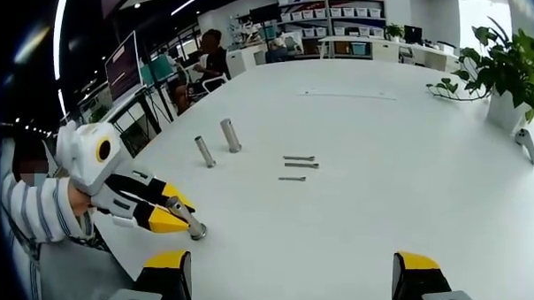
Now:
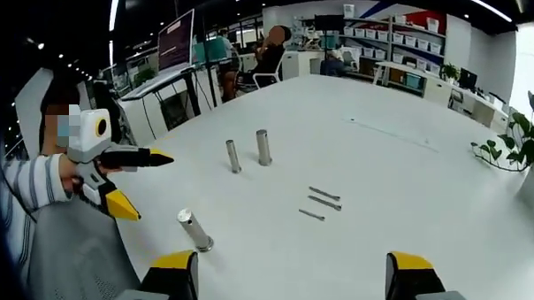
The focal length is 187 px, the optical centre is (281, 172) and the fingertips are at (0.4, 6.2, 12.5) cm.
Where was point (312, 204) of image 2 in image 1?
[289, 170]
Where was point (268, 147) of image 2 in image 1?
[234, 134]
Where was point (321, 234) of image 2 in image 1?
[305, 194]
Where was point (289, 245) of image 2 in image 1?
[279, 211]
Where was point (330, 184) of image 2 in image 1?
[301, 150]
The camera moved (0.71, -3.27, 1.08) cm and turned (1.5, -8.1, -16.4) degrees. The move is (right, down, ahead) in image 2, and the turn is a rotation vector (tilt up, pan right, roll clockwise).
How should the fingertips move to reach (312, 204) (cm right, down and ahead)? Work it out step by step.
In image 1: (289, 170)
Lens distortion: small
Without the rotation = (289, 170) rotated by (-1.5, 8.1, 16.4) degrees = (315, 181)
Parallax in y = 181 - 204 = -23 px
Pixels from centre = 181 - 172 = 9 px
Depth = (focal length * move down - pixels from centre * move ahead) / parallax = (187 * (-3.27) - 9 * 1.08) / (-23) = (-611.49 - 9.72) / (-23) = -621.21 / (-23) = 27.0 cm
Right of the camera = (x - centre x) * depth / focal length = (312 - 281) * 27.0 / 187 = 4.5 cm
Down from the camera = (y - centre y) * depth / focal length = (204 - 172) * 27.0 / 187 = 4.6 cm
Offset = (right, down, depth) - fingertips = (4.5, 4.6, 27.0) - (0.4, 6.2, 12.5) = (4.1, -1.6, 14.5) cm
Between the fingers? no
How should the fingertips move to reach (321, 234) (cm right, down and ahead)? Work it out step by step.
In image 1: (305, 194)
Lens distortion: too large to triangulate
Depth by eye: about 22.7 cm
Right of the camera: about 5.1 cm
Down from the camera: about 8.0 cm
Offset = (right, down, depth) - fingertips = (5.1, 8.0, 22.7) - (0.4, 6.2, 12.5) = (4.7, 1.8, 10.2) cm
Between the fingers? no
